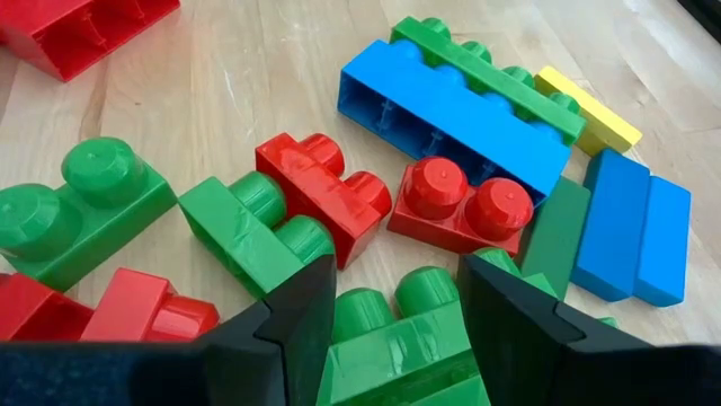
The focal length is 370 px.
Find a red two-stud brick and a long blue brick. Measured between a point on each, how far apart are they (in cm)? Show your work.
Red two-stud brick: pixel (464, 219), depth ≈ 17.7 cm
Long blue brick: pixel (407, 99), depth ≈ 19.5 cm
Difference across the image ≈ 6.8 cm
Depth difference = 19.5 - 17.7 = 1.8 cm
Distance = sqrt(difference across the image^2 + depth difference^2) = sqrt(6.8^2 + 1.8^2) = 7.0 cm
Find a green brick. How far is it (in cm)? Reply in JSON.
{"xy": [69, 224], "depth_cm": 14.6}
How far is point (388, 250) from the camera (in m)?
0.186
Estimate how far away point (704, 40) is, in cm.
32.4
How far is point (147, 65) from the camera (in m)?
0.225
